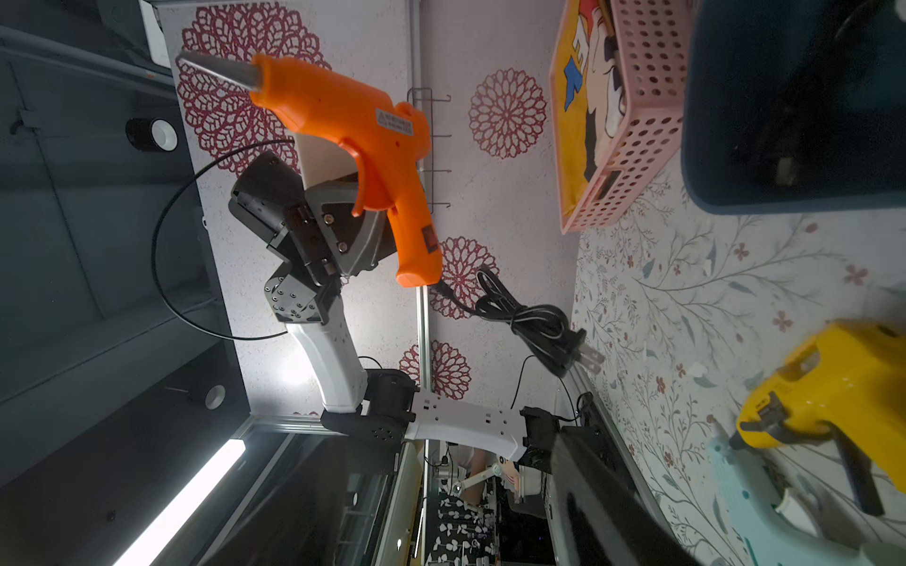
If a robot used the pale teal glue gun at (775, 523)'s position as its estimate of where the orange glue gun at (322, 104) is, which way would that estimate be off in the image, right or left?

right

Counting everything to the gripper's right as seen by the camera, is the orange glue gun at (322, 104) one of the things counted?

no

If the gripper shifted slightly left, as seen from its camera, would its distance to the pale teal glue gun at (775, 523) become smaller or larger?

larger

